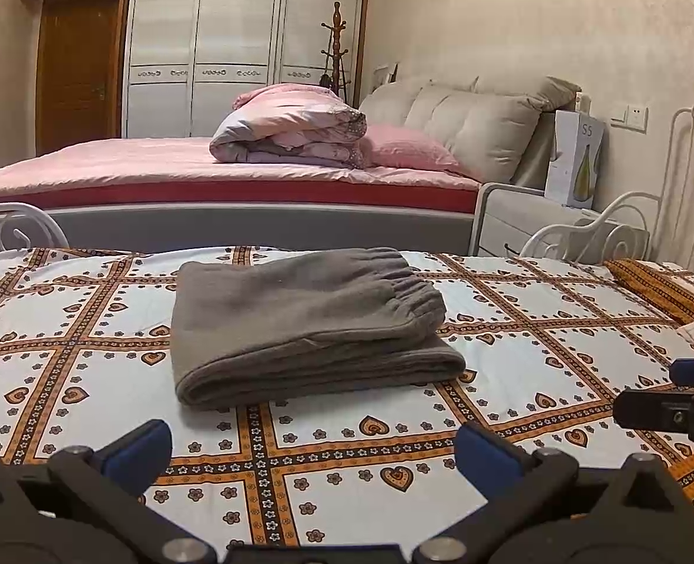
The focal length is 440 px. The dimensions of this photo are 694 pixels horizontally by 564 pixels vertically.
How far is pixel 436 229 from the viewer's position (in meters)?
1.414

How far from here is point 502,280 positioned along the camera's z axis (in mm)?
759

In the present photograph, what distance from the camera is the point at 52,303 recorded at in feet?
1.602

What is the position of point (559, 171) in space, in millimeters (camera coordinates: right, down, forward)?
(751, -400, 1378)

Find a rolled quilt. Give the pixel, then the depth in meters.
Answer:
(290, 126), 1.386 meters

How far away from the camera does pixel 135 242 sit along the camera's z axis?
3.821 feet

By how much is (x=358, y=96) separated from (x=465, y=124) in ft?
7.846

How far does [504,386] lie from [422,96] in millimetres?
2047

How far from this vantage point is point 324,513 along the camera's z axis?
262 millimetres

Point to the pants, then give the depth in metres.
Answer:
[308, 328], 0.368 metres

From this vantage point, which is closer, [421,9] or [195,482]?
[195,482]

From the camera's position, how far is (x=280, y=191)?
4.241ft

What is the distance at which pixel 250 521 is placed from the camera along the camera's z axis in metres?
0.247

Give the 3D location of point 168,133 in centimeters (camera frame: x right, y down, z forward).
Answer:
(-154.7, -134.5, 348.9)

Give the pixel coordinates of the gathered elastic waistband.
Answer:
(394, 275)

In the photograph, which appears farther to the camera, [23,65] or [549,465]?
[23,65]

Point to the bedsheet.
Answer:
(2, 334)

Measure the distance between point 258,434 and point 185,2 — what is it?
13.441ft

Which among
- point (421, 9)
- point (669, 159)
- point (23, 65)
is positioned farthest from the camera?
point (23, 65)

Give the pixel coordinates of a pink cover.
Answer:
(149, 164)

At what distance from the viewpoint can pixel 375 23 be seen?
3.363 m

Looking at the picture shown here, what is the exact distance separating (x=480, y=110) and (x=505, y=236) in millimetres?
615
